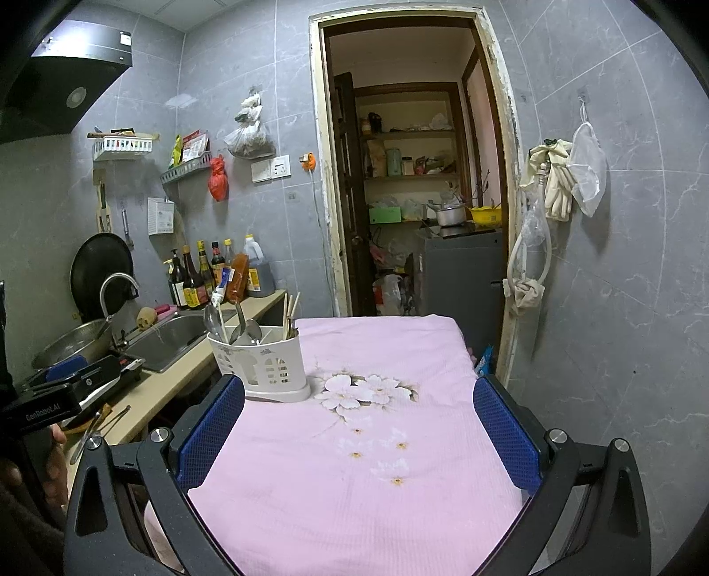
Question: Camera distance of the surface at <315, 396>, in metres?
Answer: 0.48

Question: Compute the depth of the surface at <555, 130> in camera coordinates. Give it in metres.
Answer: 0.60

Question: Please tell me the depth of the surface at <428, 166> as seen from the camera. Give it in metres.
Answer: 2.02

Question: Not the pixel distance, the real one: how far is the surface at <555, 130> from the surface at <175, 359>, in metres?
Answer: 1.38

